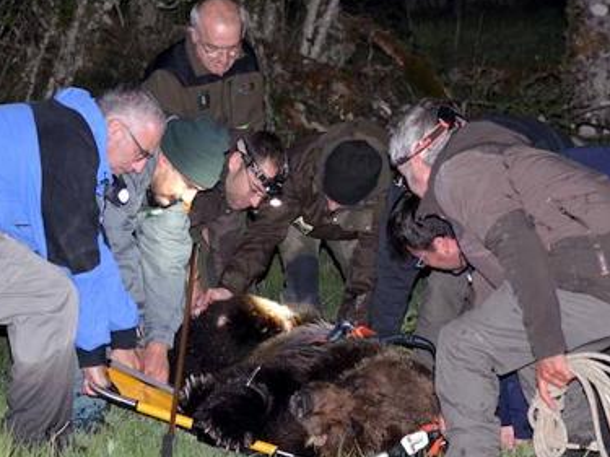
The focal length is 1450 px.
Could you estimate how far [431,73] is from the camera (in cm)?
1247

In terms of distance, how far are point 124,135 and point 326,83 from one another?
6288mm

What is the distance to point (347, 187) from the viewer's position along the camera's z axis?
757 centimetres

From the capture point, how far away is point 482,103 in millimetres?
11774

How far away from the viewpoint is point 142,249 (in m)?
7.02

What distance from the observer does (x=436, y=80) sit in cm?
1244

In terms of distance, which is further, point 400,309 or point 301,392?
point 400,309

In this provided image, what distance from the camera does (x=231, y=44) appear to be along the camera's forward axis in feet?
26.3

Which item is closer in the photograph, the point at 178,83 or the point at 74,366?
the point at 74,366

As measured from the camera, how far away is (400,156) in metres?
5.58

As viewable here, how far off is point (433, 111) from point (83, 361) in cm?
179

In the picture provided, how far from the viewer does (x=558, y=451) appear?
5.52m

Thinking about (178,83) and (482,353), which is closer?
(482,353)

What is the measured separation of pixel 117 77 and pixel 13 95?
866 millimetres

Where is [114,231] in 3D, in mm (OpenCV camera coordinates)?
(-893, 15, 6773)

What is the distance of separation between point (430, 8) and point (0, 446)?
19.2 meters

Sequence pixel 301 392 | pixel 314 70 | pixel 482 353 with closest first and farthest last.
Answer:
pixel 482 353
pixel 301 392
pixel 314 70

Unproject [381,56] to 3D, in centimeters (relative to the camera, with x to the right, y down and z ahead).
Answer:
(71, -160, 1341)

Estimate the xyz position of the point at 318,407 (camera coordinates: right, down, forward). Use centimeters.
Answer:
(6, 77, 625)

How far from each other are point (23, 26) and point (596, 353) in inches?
299

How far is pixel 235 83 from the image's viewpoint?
324 inches

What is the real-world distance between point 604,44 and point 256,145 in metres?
6.30

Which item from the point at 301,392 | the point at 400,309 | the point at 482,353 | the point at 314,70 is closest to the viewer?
the point at 482,353
